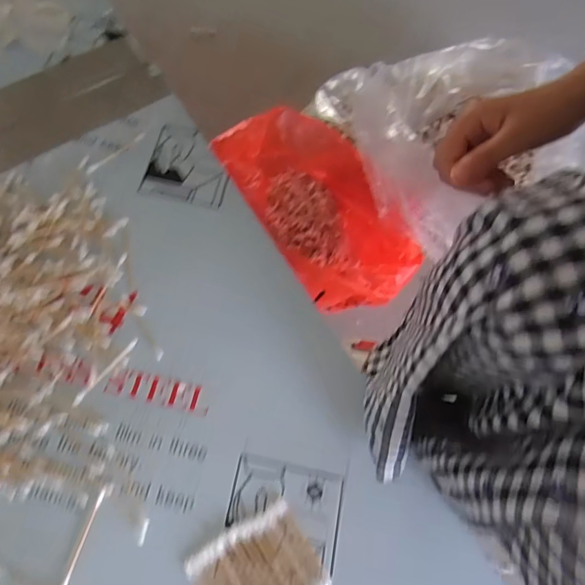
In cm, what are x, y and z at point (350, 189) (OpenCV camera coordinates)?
(11.4, -20.8, 86.0)

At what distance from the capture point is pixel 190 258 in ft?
1.55

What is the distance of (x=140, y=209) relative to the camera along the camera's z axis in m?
0.49

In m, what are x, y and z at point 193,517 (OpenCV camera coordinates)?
(-0.077, 0.174, 0.418)

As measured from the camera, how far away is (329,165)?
0.86m

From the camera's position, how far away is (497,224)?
0.23m

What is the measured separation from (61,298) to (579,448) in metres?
0.43

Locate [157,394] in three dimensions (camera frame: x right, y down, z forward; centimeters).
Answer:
(-11.9, 8.4, 44.3)

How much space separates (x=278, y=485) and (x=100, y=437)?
0.16m

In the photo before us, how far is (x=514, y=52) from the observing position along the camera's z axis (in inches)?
30.73

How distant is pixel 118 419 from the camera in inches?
17.23

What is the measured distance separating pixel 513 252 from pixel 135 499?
36.2 centimetres

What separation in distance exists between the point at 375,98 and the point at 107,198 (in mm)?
514

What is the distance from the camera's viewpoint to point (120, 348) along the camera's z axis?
45.0 centimetres

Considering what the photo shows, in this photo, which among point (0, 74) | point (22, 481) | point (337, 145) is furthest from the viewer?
point (337, 145)

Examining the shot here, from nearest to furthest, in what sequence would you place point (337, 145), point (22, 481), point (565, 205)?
point (565, 205), point (22, 481), point (337, 145)

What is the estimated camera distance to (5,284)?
440mm

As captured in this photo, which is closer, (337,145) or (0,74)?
(0,74)

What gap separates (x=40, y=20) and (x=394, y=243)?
58.9 cm

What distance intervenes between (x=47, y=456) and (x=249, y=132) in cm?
54.5

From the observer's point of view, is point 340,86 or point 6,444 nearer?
point 6,444

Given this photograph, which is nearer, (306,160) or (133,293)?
(133,293)

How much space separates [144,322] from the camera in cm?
45.7
